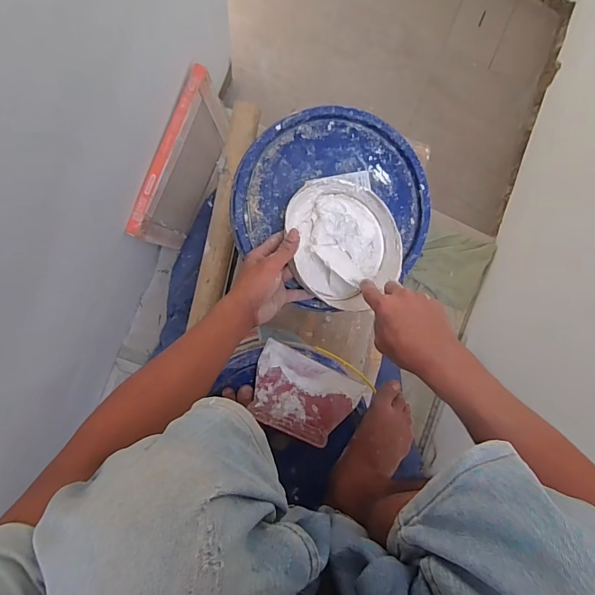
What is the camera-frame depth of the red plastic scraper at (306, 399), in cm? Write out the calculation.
Edge pixels: (257, 362), (353, 410)
Actual size across the line of sight: about 16.9 cm
Apparent size = sqrt((353 - 257)^2 + (410 - 362)^2) = 107 px
Focal length: about 390 px
Distance from the camera = focal length * actual size / apparent size = 390 * 16.9 / 107 = 61.6 cm
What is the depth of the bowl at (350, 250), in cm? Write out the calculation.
Edge pixels: (345, 173), (345, 311)
Actual size across the line of sight: about 20.1 cm
Apparent size = 311 - 173 = 138 px
Distance from the camera = focal length * actual size / apparent size = 390 * 20.1 / 138 = 56.8 cm
